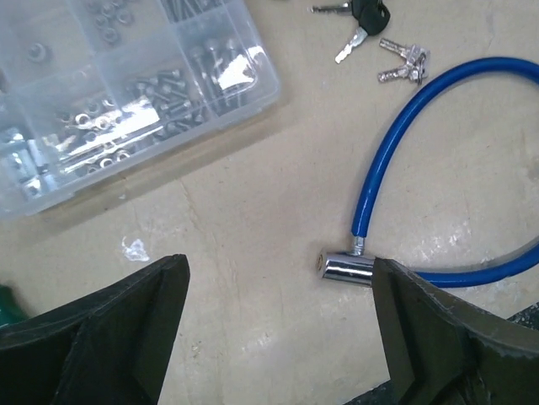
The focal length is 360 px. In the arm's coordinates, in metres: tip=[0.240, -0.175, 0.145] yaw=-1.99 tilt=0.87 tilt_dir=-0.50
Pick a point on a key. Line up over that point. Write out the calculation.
Key: at (373, 18)
Where the gripper would land: (270, 242)
Gap right in the picture ≈ 0.076 m
Gap up in the picture ≈ 0.169 m
Picture right, in the arm's axes = (cos(yaw), sin(yaw)) = (cos(-1.99), sin(-1.99)) = (-0.407, -0.913)
Picture up, in the arm's axes = (-sin(yaw), cos(yaw)) = (0.913, -0.407)
Move = gap right × picture right + gap up × picture up = 0.076 × (-0.407, -0.913) + 0.169 × (0.913, -0.407) = (0.123, -0.138) m
New position = tip + move = (0.240, -0.175) + (0.123, -0.138) = (0.363, -0.313) m
Length of the move = √(0.123² + (-0.138)²) = 0.185 m
Lined up before moving (within 0.02 m)? 0.185 ≥ 0.02, so no
